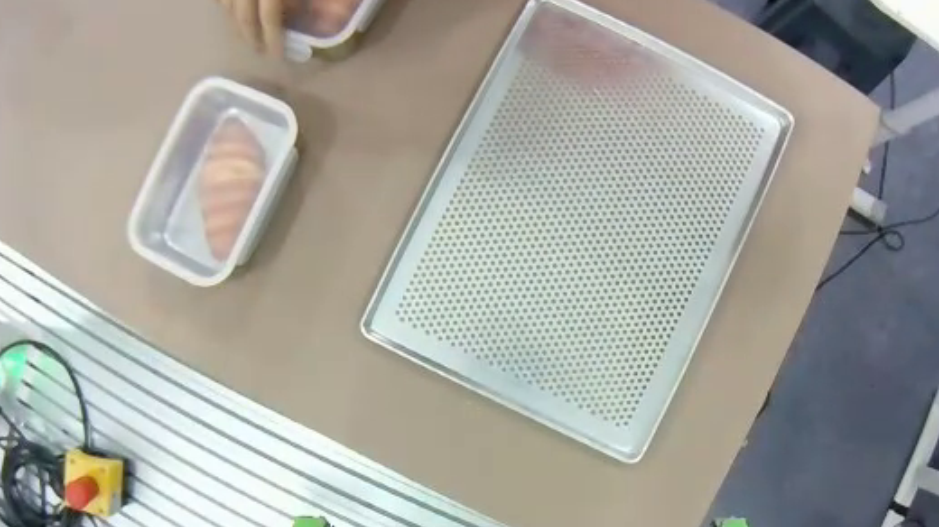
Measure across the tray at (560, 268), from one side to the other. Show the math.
Real size ≈ 30.9 cm
Opposite edges: (443, 155), (721, 289)
Apparent size = √((721 − 443)² + (289 − 155)²) = 309 px
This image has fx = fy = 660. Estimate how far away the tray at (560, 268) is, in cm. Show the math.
Distance = focal length × real size ÷ apparent size = 660 × 30.9 ÷ 309 = 66.0 cm
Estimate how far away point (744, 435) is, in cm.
65.2
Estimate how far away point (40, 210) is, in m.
0.613
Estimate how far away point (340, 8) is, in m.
0.590
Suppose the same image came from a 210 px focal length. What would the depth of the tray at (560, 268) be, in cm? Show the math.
Distance = focal length × real size ÷ apparent size = 210 × 30.9 ÷ 309 = 21.0 cm
